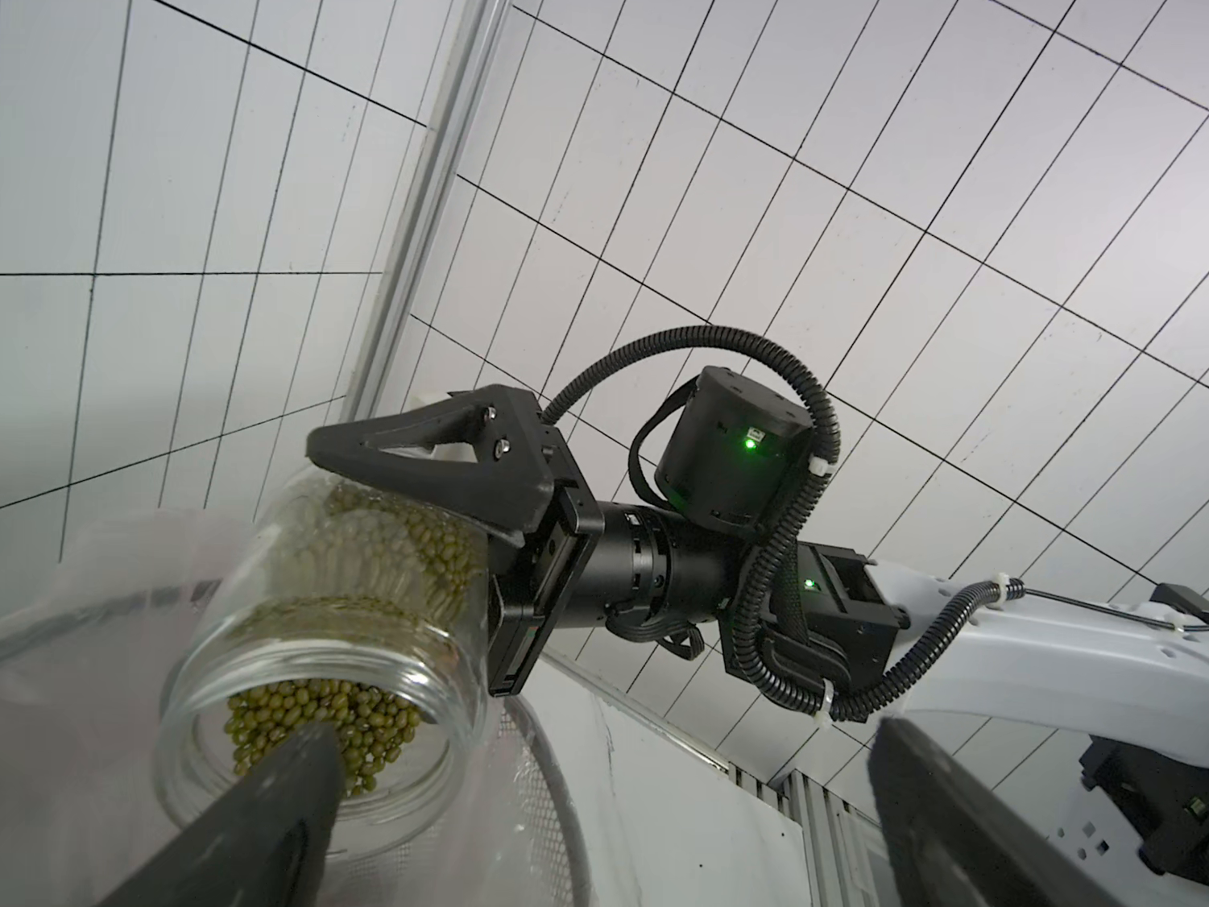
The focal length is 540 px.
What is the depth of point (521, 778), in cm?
24.0
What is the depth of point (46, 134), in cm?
29.6
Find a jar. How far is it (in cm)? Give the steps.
Position in the image: (354, 593)
Edges: (197, 629), (481, 724)
Size in pixels = √((481 − 197)² + (724 − 629)²) = 299 px
Actual size ≈ 7.8 cm
Depth = focal length × actual size ÷ size in pixels = 540 × 7.8 ÷ 299 = 14.1 cm
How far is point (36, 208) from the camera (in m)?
0.309
